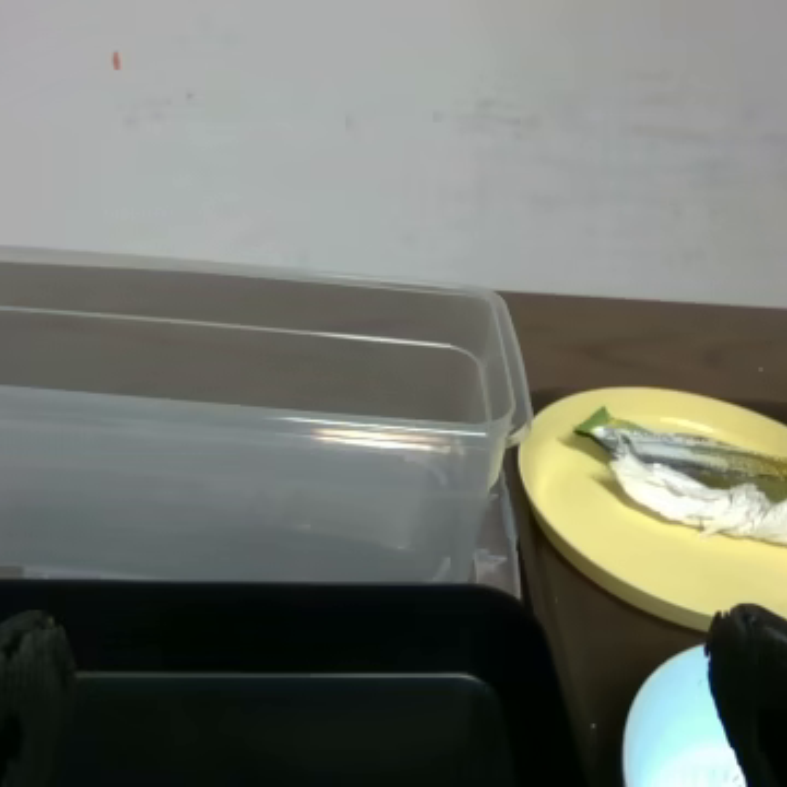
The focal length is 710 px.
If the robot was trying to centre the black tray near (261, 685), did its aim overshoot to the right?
yes
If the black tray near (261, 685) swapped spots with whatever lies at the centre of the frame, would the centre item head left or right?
left
